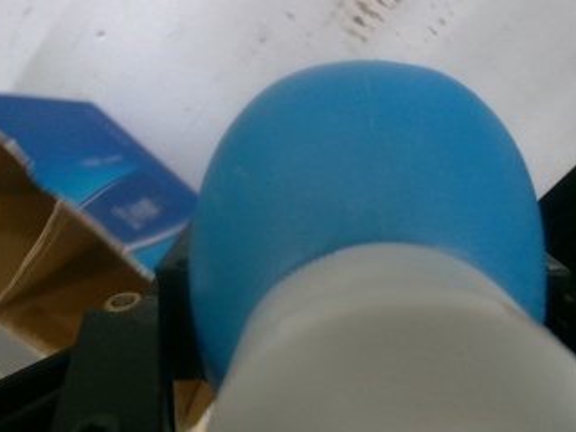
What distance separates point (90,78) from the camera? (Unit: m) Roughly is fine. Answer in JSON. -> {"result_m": 0.37}
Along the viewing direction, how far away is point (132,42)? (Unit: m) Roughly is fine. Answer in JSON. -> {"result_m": 0.36}
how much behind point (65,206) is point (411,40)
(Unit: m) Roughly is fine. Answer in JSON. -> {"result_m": 0.11}
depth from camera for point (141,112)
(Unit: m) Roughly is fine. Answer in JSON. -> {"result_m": 0.38}
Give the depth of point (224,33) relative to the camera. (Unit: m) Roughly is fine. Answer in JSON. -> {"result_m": 0.35}
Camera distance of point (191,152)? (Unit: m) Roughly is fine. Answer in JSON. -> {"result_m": 0.38}
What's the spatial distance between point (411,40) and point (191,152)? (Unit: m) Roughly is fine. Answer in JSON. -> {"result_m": 0.23}
